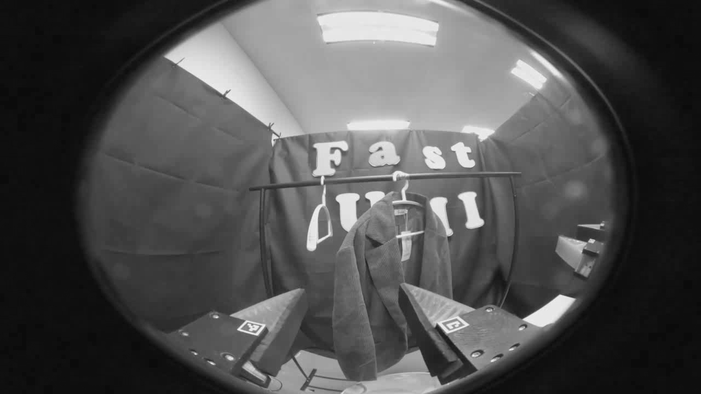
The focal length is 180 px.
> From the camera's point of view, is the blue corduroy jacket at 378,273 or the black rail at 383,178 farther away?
black rail
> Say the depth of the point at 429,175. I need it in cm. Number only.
46.9
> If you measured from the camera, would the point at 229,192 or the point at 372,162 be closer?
point at 229,192
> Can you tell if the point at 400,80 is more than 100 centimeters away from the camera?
Yes
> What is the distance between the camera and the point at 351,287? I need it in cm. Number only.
30.8
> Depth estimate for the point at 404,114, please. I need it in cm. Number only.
247.5
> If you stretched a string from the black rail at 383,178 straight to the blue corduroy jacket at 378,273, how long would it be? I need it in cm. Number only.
29.0
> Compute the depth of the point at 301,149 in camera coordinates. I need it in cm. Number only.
134.7
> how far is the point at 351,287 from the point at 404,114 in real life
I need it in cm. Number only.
295.3
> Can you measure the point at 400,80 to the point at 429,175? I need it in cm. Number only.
216.3
